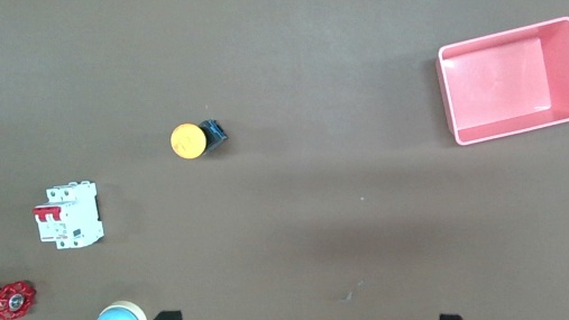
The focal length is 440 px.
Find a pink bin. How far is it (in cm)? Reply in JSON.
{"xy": [512, 81], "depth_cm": 52.9}
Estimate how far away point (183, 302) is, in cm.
59.2
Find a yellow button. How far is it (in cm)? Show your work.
Location: (187, 136)
Edge pixels: (171, 141), (205, 141)
Apparent size = 205 − 171 = 34 px
Physical size ≈ 3.8 cm
Distance = focal length × physical size ÷ apparent size = 440 × 3.8 ÷ 34 = 49.2 cm
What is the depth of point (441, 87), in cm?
53.2
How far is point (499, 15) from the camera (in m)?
0.521
